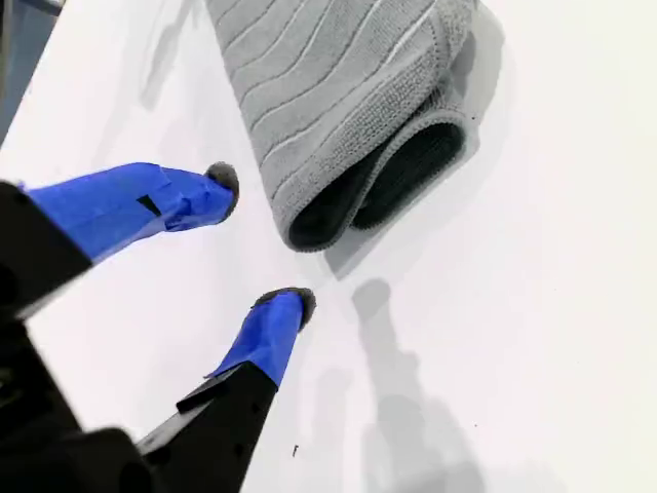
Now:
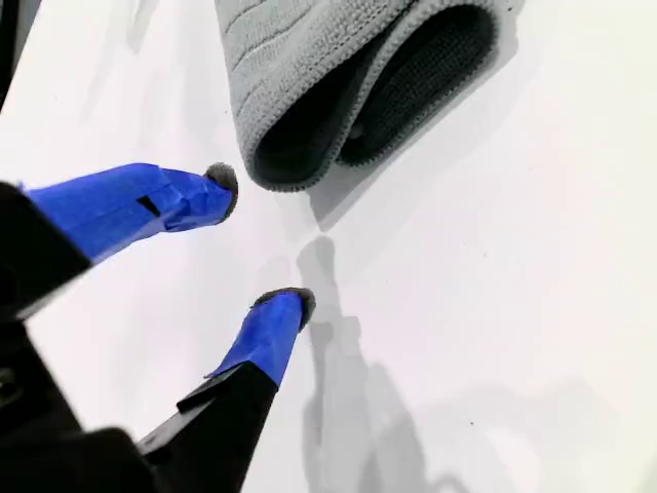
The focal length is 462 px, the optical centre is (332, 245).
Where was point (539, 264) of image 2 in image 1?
[512, 301]
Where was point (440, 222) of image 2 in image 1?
[433, 271]
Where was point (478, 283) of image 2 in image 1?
[467, 319]
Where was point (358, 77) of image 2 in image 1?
[366, 168]
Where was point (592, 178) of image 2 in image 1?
[545, 234]
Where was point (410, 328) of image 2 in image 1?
[415, 358]
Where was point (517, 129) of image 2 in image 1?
[487, 198]
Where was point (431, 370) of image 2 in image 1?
[435, 392]
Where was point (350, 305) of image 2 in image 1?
[363, 343]
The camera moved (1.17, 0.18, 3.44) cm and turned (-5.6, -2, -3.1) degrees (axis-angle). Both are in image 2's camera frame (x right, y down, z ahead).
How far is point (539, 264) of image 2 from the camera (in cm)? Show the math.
Match in image 1: (512, 301)
Lens distortion: small
With the camera's turn undone = (512, 301) rotated by (5.6, 2, 3.1) degrees = (527, 266)
Parallax in x = 527 − 539 = -12 px
Pixels from centre = 527 − 332 = 195 px
Depth = (focal length × move right − pixels from centre × move ahead) ÷ parallax = (462 × 1.17 − 195 × 3.44) ÷ (-12) = (540.54 − 670.8) ÷ (-12) = -130.26 ÷ (-12) = 10.9 cm
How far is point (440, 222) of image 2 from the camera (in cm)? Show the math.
Match in image 1: (433, 271)
Lens distortion: small
With the camera's turn undone = (433, 271) rotated by (5.6, 2, 3.1) degrees = (450, 232)
Parallax in x = 450 − 440 = 10 px
Pixels from centre = 450 − 332 = 118 px
Depth = (focal length × move right − pixels from centre × move ahead) ÷ parallax = (462 × 1.17 − 118 × 3.44) ÷ 10 = (540.54 − 405.92) ÷ 10 = 134.62 ÷ 10 = 13.5 cm
